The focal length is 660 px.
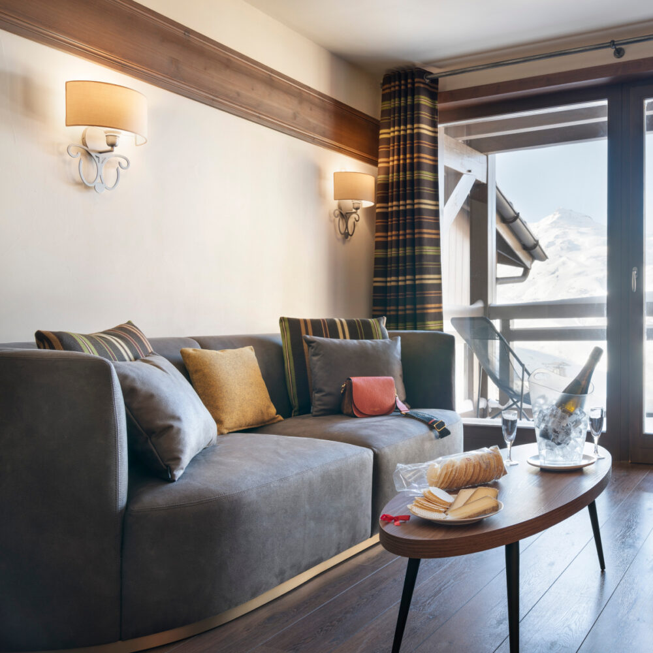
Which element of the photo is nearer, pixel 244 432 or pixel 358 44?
pixel 244 432

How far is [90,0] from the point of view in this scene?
8.73 ft

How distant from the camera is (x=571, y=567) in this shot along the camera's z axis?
2.26 m

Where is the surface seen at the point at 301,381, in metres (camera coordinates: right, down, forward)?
(-0.12, 0.26, 3.15)

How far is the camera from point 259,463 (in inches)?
79.4

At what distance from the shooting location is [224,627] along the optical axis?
182cm

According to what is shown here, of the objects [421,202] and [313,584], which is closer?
[313,584]

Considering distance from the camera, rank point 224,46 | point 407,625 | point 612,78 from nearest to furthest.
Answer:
point 407,625 < point 224,46 < point 612,78

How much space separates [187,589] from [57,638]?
12.9 inches

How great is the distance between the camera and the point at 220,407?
2.58m

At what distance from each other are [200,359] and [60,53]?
1310mm

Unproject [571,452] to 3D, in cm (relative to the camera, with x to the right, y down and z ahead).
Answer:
(80, 41, 214)

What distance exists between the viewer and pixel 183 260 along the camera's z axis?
3127 mm

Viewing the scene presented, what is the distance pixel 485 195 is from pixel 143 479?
3.30 meters

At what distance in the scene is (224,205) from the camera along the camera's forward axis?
3369 mm

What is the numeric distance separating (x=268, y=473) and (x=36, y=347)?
85 centimetres

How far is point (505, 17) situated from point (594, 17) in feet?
1.65

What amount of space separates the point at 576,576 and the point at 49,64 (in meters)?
2.66

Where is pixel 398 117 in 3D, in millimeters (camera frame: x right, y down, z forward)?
(493, -1425, 4484)

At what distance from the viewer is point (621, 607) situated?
76.2 inches

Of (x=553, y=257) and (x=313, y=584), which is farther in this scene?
(x=553, y=257)

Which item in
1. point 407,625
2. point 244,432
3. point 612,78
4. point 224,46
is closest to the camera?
point 407,625

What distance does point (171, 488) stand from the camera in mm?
1770
